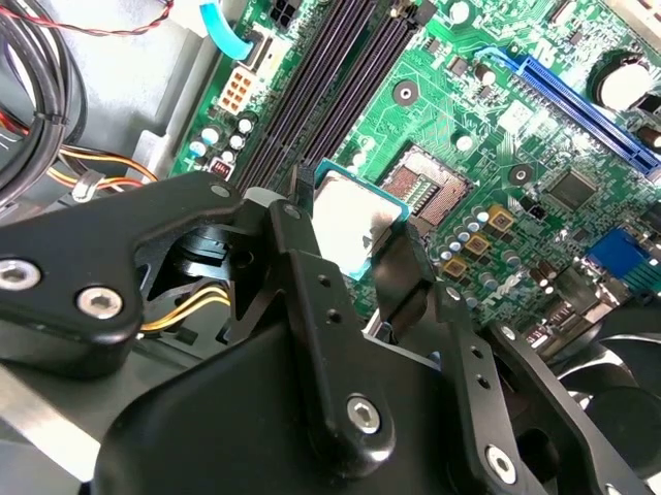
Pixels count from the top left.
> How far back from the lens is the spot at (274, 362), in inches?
around 2.9 inches
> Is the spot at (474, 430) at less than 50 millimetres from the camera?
no
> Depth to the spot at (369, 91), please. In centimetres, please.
around 18.7 centimetres
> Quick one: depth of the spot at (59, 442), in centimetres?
around 6.0 centimetres
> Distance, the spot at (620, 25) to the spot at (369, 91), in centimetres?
around 11.0 centimetres
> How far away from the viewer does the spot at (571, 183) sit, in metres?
around 0.211 metres
